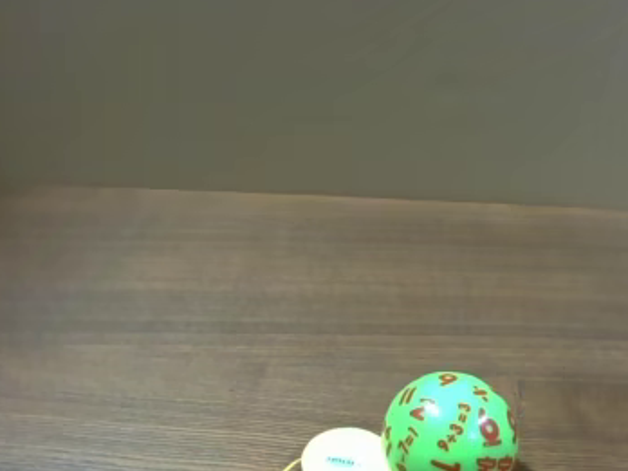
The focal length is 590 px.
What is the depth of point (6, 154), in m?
0.63
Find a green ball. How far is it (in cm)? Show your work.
Position in the image: (450, 426)
Edges: (391, 469), (509, 410)
Apparent size = √((509 - 391)² + (469 - 410)²) = 132 px
Real size ≈ 6.2 cm
Distance = focal length · real size / apparent size = 590 · 6.2 / 132 = 27.7 cm
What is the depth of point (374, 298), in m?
0.46
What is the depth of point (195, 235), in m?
0.55
